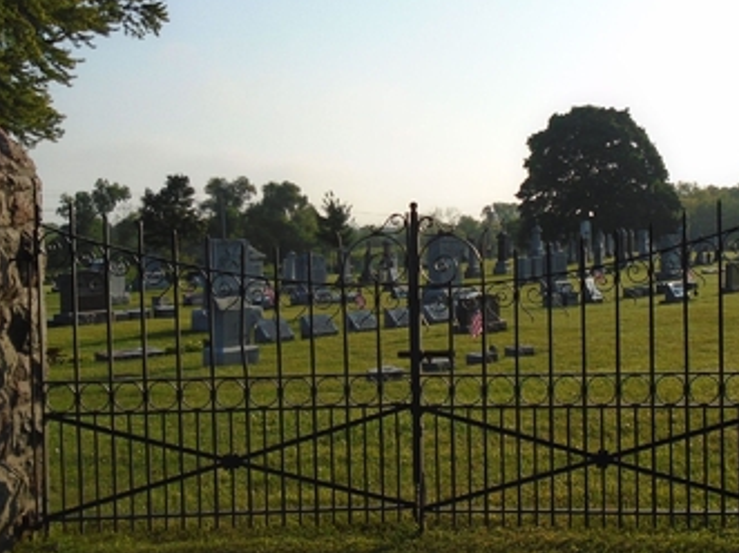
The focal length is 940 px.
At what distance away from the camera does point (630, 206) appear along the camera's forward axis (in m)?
47.2

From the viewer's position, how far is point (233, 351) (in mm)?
13014

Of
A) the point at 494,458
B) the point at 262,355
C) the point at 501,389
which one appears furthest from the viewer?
the point at 262,355

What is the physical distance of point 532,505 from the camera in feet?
18.9

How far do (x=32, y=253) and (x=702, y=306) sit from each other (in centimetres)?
1577

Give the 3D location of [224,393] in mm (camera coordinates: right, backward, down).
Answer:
(-1610, -10894, 1315)

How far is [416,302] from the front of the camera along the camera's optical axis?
502 centimetres

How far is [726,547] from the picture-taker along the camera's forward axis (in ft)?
15.1

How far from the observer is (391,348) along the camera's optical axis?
12984 millimetres

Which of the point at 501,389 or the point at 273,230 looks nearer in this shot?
the point at 501,389

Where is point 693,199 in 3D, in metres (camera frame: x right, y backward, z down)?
(19.28, -53.89, -4.57)

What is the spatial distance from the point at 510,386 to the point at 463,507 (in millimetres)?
3653

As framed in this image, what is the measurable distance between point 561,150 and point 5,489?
4619cm

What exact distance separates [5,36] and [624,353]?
19259 mm

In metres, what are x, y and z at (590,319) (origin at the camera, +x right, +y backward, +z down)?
(4.17, -17.34, 0.82)

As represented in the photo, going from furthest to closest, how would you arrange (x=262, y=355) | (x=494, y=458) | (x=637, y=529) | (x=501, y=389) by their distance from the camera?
1. (x=262, y=355)
2. (x=501, y=389)
3. (x=494, y=458)
4. (x=637, y=529)

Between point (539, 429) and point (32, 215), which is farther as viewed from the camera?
point (539, 429)

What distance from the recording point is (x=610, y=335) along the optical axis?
14150 mm

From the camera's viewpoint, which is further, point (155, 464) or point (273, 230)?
point (273, 230)

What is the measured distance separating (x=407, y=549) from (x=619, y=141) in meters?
46.3

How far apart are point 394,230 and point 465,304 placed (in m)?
8.79

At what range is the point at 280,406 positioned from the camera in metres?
5.20

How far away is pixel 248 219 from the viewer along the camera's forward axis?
2033 inches
